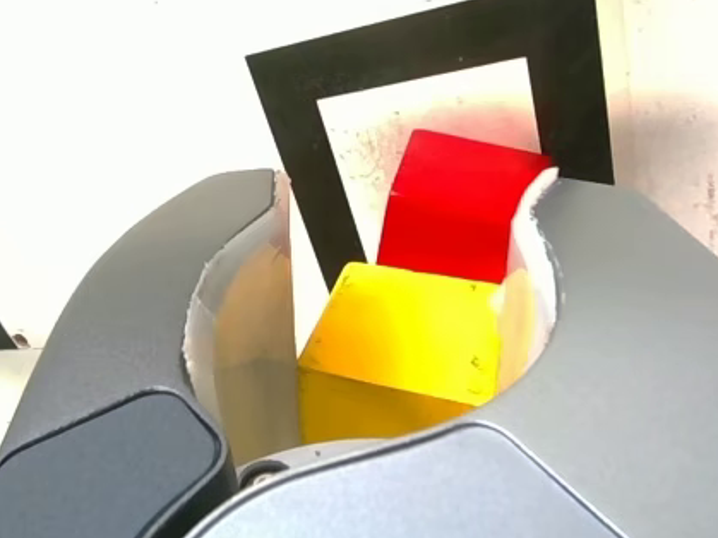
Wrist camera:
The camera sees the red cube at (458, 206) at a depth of 16.9 centimetres.
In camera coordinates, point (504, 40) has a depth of 18.1 centimetres.
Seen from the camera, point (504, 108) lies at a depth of 19.2 centimetres.
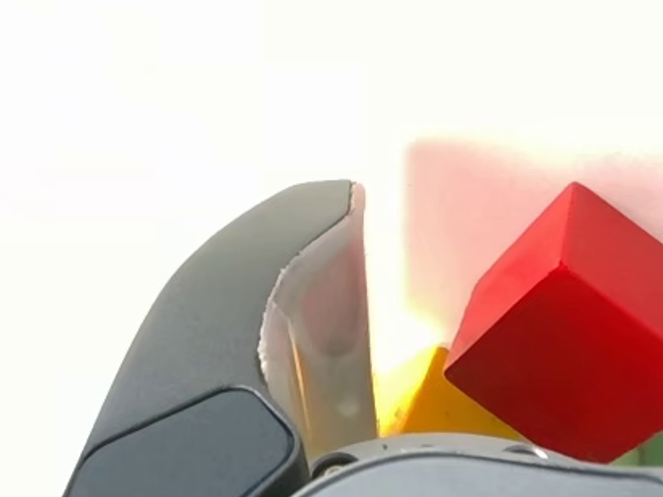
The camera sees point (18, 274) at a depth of 25.4 centimetres.
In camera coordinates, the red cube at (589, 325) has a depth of 12.0 centimetres.
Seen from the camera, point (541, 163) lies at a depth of 14.9 centimetres.
